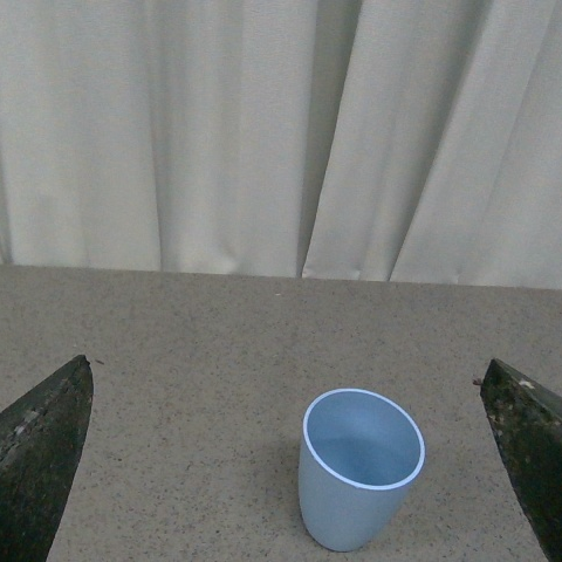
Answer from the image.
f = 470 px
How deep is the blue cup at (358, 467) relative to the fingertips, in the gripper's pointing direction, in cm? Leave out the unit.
16
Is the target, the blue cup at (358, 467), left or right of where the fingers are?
right
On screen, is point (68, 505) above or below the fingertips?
below
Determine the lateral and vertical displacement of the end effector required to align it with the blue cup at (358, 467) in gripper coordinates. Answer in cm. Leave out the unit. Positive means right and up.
(8, -23)
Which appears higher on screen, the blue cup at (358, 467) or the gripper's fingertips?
the gripper's fingertips
